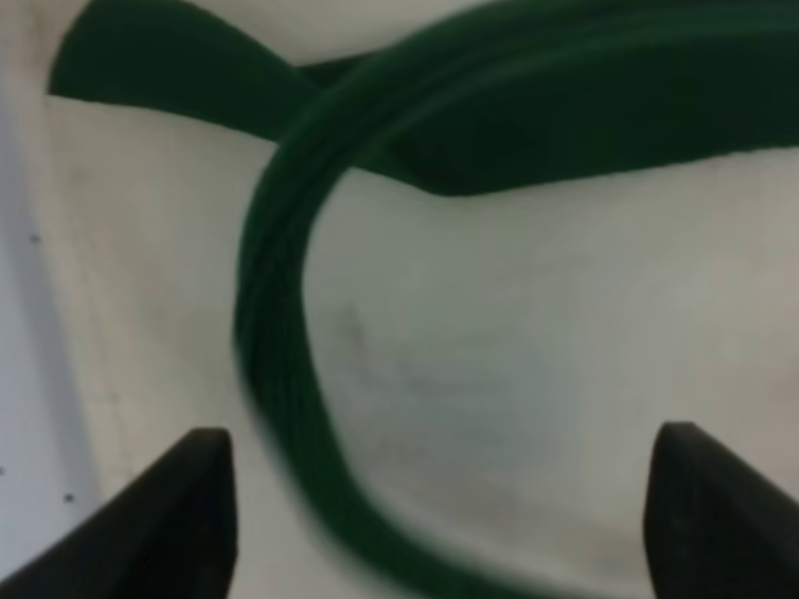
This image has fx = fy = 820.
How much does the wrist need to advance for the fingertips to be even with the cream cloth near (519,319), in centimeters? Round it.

13 centimeters

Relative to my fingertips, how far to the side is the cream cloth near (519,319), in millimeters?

29 millimeters right

